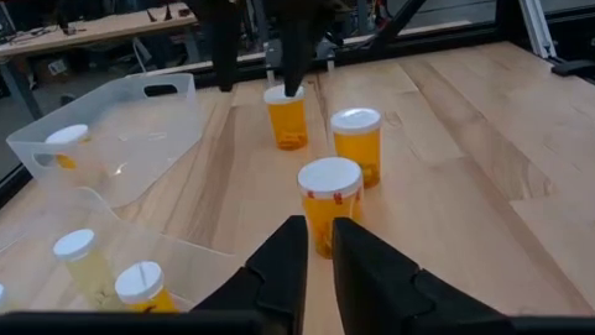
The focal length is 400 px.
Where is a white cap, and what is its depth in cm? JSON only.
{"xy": [330, 177], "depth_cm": 28.5}
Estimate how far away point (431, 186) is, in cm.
36.9
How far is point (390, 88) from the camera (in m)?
0.591
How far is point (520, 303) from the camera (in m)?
0.250
